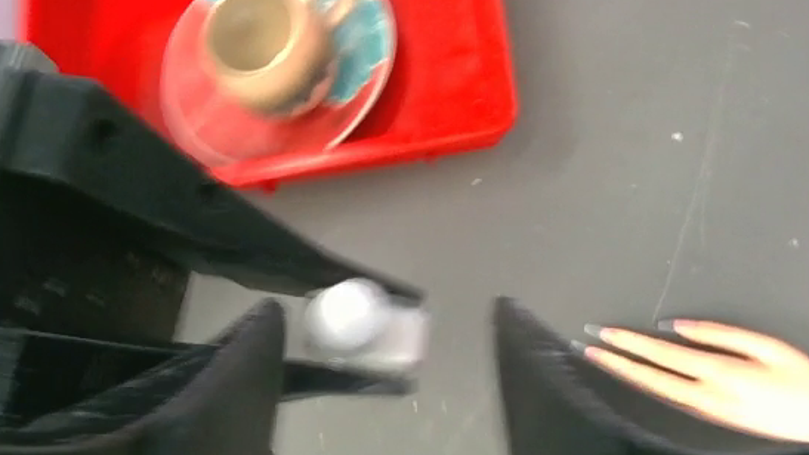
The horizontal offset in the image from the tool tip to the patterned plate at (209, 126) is 173mm to the left.
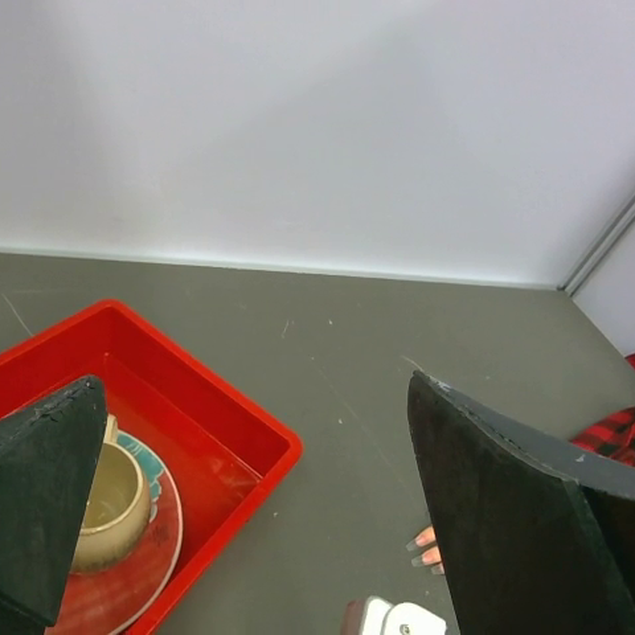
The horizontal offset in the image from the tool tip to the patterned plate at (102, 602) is 126mm to the left.
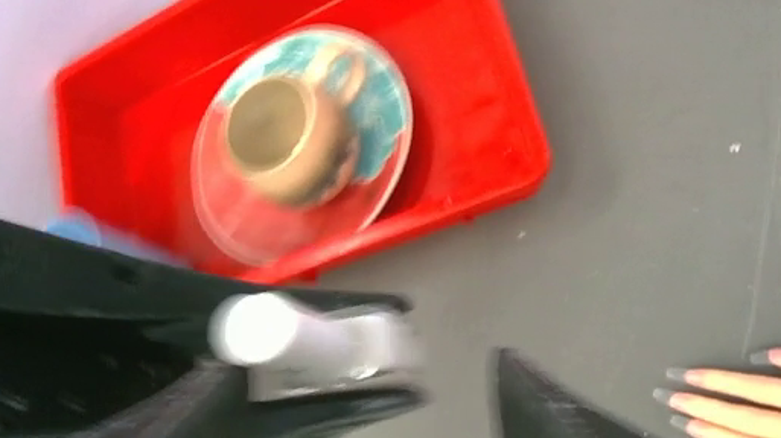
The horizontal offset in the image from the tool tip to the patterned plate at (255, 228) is 115mm to the left.
